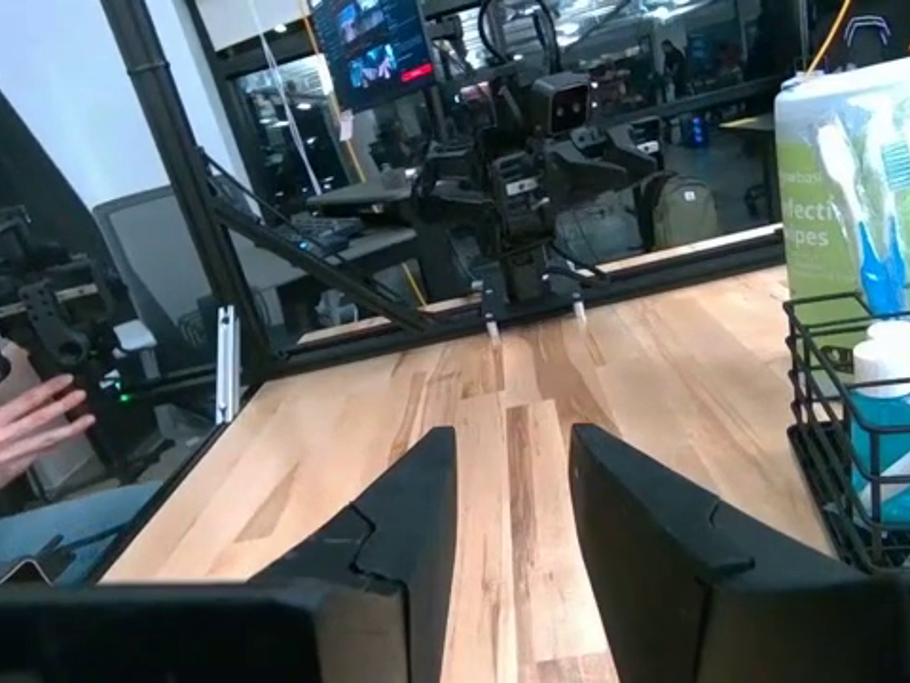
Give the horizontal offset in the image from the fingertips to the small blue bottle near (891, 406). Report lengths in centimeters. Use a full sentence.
The lateral move that lines the hand up with the small blue bottle near (891, 406) is 18.1 centimeters to the right.
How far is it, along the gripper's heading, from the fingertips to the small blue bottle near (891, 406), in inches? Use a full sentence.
Measured along the approach axis, the fingertips are short of the small blue bottle near (891, 406) by 5.9 inches.
